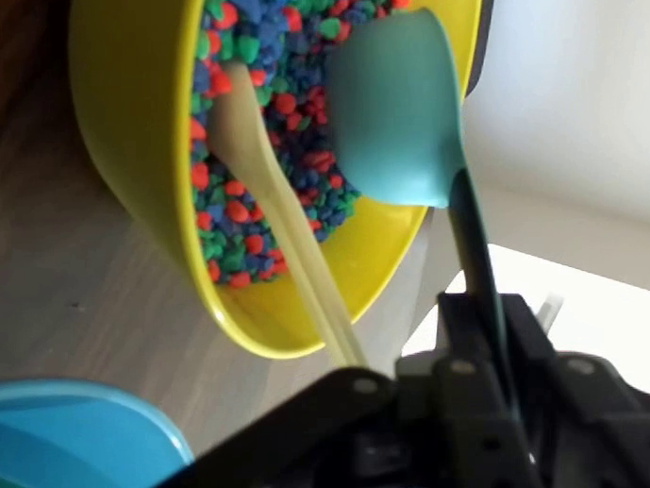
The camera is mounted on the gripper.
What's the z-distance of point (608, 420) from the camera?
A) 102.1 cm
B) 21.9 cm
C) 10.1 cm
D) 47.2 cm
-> C
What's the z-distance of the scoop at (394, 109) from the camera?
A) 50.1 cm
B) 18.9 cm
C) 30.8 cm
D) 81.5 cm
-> B
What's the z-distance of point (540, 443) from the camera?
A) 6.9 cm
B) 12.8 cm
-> B
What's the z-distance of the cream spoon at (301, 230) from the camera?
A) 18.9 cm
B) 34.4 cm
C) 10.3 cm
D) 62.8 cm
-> A
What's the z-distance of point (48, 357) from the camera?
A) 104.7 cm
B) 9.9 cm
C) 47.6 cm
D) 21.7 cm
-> D
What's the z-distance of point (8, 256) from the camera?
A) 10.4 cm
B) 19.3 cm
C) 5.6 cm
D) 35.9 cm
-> B
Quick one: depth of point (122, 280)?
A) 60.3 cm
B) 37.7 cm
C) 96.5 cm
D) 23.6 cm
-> D
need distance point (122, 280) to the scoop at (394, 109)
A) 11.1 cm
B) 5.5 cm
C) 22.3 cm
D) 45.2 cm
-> A
